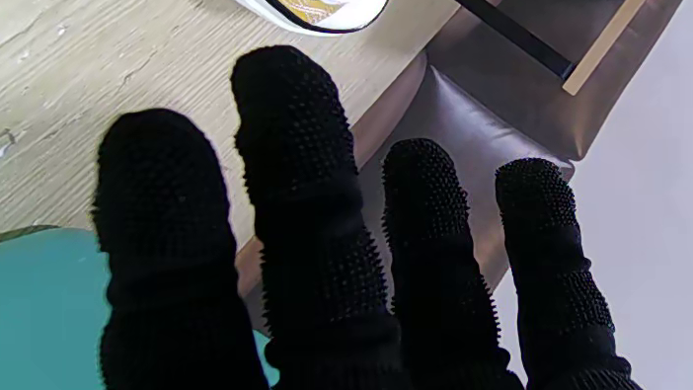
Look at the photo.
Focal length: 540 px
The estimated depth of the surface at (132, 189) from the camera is 7.9cm.
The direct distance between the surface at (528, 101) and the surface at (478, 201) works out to 13.2cm.
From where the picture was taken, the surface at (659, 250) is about 50.7cm away.
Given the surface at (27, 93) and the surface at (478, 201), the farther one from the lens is the surface at (478, 201).
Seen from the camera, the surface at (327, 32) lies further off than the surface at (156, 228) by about 19.1cm.
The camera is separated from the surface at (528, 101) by 57.9cm.
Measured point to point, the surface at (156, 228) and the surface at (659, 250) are 55.3cm apart.
